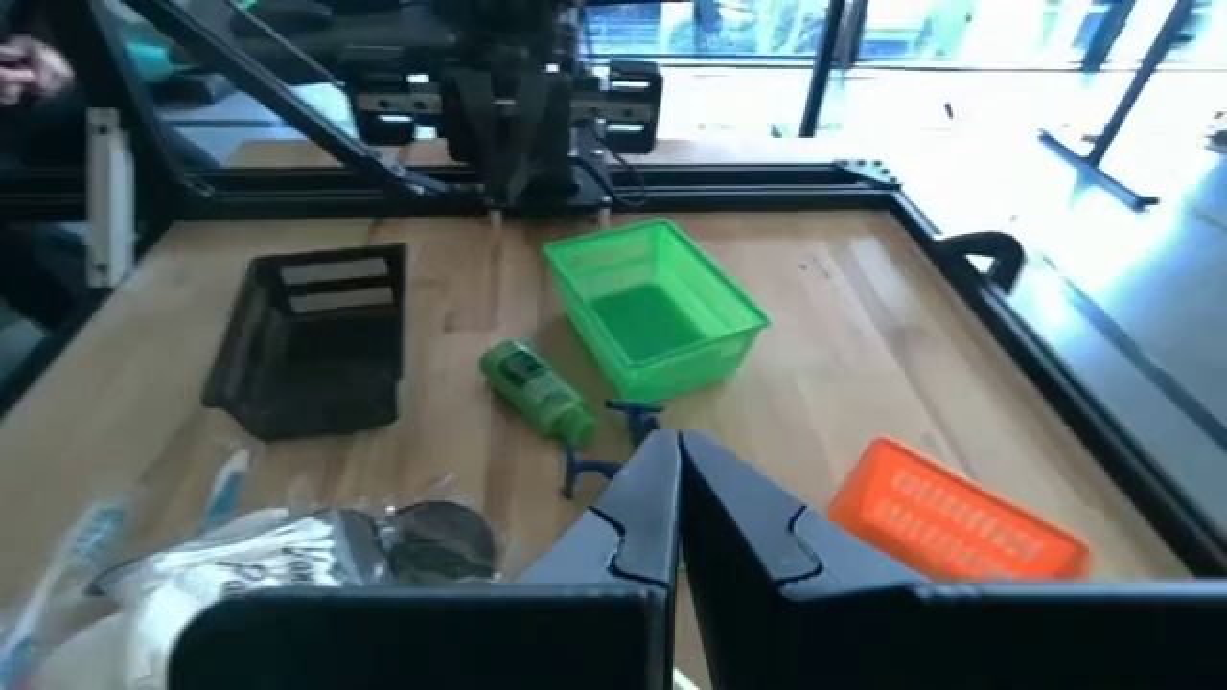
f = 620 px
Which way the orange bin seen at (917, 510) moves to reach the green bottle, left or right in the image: left.
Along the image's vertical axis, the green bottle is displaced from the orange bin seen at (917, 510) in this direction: up.
